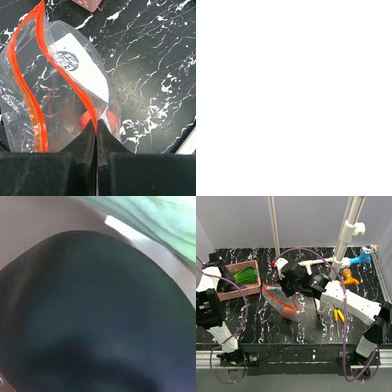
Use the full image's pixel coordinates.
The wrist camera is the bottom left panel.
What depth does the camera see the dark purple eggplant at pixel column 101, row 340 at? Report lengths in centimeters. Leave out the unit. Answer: 14.9
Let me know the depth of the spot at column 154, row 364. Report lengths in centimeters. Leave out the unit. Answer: 15.2
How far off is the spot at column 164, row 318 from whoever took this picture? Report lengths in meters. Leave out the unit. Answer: 0.159
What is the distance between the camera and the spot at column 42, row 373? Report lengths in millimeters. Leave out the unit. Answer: 153
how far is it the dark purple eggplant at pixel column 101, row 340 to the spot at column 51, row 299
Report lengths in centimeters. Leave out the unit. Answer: 2.3
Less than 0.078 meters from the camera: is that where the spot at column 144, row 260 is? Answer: No.
